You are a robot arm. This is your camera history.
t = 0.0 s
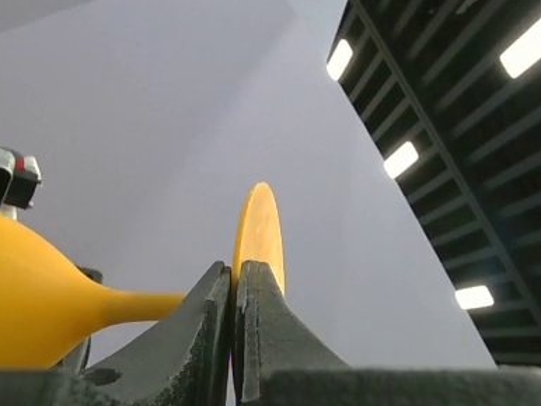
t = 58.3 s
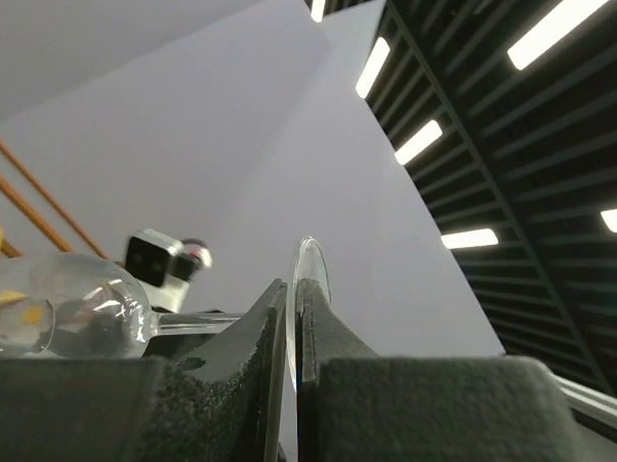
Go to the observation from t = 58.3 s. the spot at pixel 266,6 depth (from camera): 0.96 m
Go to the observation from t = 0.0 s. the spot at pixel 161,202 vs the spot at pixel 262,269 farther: the spot at pixel 161,202
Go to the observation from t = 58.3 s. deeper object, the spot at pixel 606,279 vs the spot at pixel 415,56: the spot at pixel 415,56
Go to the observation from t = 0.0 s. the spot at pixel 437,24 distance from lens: 2.54 m
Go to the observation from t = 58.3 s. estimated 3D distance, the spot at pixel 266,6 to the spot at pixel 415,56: 2.07 m
